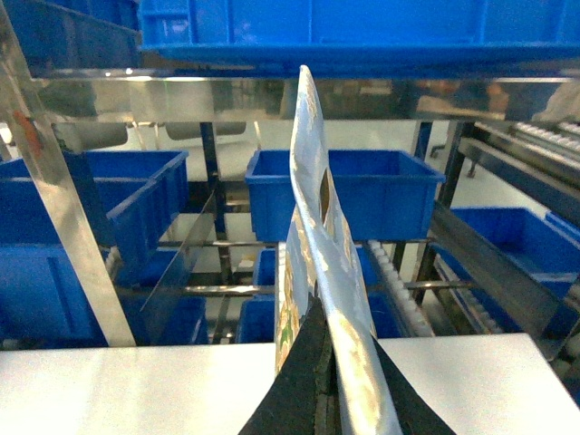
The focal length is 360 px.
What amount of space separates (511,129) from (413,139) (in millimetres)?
273

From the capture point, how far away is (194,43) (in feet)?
0.928

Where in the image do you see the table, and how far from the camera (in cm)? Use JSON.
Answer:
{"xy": [135, 390], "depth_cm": 44.3}

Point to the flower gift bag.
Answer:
(313, 199)

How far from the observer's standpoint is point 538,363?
0.479m

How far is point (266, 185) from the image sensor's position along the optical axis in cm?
84.2

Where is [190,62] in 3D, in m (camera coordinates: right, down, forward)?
(-0.097, -0.147, 0.325)

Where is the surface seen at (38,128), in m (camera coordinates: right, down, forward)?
(-0.232, -0.087, 0.320)

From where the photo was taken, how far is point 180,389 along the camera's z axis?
0.445 metres

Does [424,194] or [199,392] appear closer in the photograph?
[199,392]

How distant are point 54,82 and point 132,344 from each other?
1.131 ft

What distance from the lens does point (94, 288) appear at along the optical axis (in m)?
0.434

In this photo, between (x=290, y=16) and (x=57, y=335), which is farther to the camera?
(x=57, y=335)

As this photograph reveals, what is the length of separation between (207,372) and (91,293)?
0.567 ft

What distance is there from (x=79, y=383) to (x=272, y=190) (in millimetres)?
532

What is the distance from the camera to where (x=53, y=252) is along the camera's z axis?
492mm

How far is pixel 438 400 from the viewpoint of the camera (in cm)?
43.6

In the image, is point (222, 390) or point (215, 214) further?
point (215, 214)

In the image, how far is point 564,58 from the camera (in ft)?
1.042
